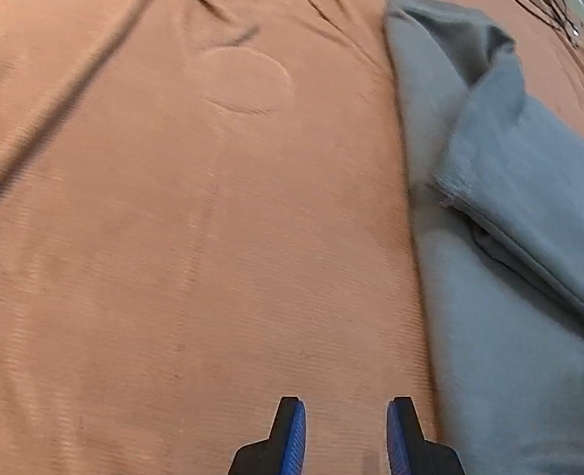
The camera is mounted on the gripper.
**Question:** I'm checking: pixel (388, 304) further than 10 centimeters from the camera?
**Answer:** Yes.

**Question:** How do pixel (145, 147) and pixel (474, 143) compare, which is closer to the camera? Reply in plain English.
**Answer:** Of pixel (474, 143) and pixel (145, 147), the one nearer the lens is pixel (145, 147).

**Question:** In this picture, how far from the camera is pixel (32, 93)? A rough figure will do. Reply in plain English.
**Answer:** Pixel (32, 93) lies at roughly 16 centimeters from the camera.

**Question:** Looking at this photo, what's the depth of pixel (248, 365)? A rough figure will do. Reply in plain English.
**Answer:** The estimated depth of pixel (248, 365) from the camera is 15 centimeters.

